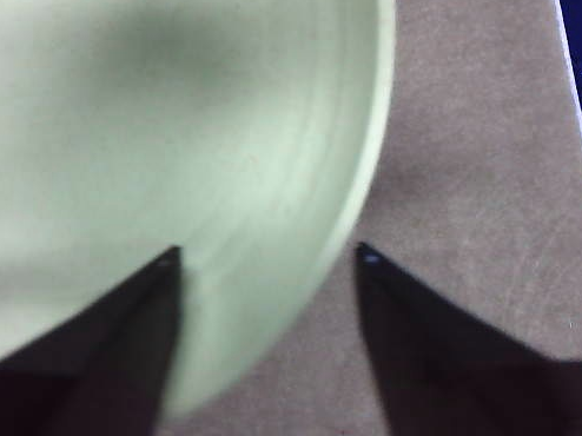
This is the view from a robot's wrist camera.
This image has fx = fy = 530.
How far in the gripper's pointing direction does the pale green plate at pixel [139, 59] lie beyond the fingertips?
51 mm
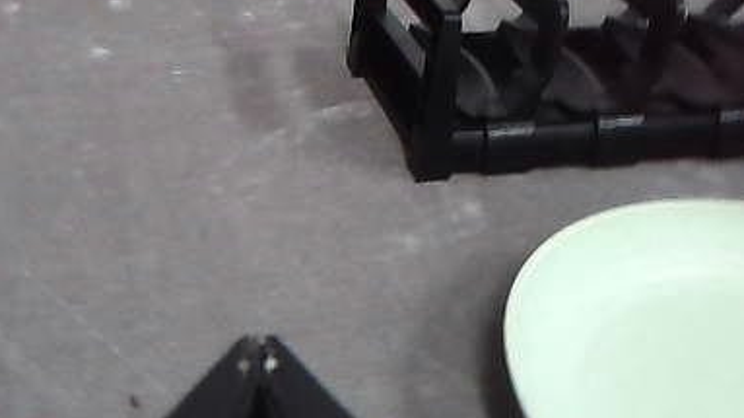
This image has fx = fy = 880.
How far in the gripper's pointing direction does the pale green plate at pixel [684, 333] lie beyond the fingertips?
155 mm
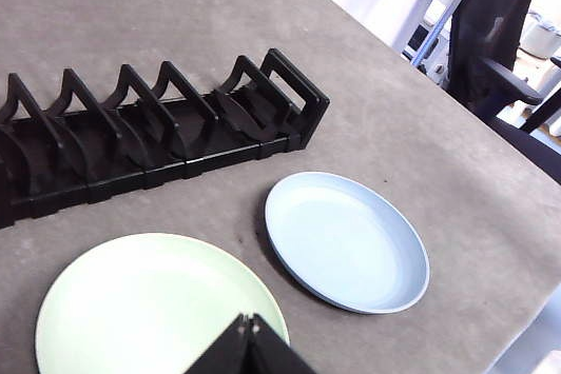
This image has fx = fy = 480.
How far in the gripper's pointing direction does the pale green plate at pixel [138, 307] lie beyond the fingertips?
245 mm
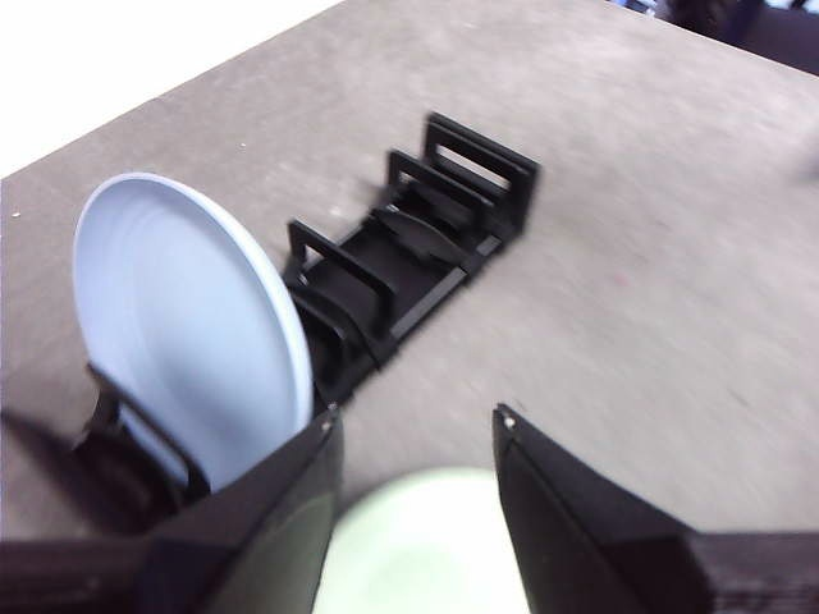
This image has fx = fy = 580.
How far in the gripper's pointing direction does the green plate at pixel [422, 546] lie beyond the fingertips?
172 mm
